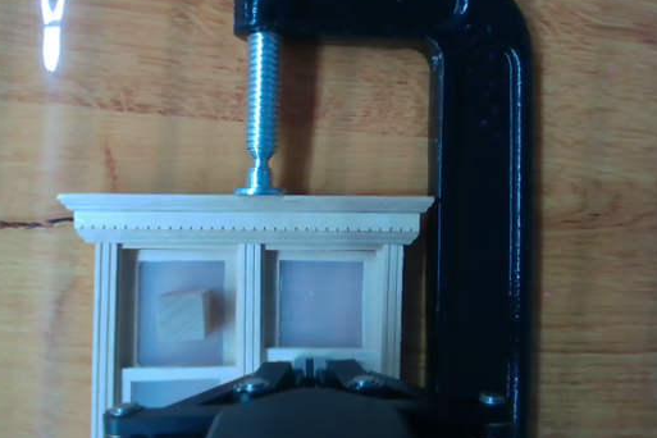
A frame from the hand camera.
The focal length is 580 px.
Operator: What depth would a depth sensor at the camera report for the small wooden cube?
Robot: 251 millimeters
Operator: For a two-finger grasp, how wide is the small wooden cube?
Robot: 20 millimeters
Operator: depth from camera for the C-clamp
Robot: 264 millimeters
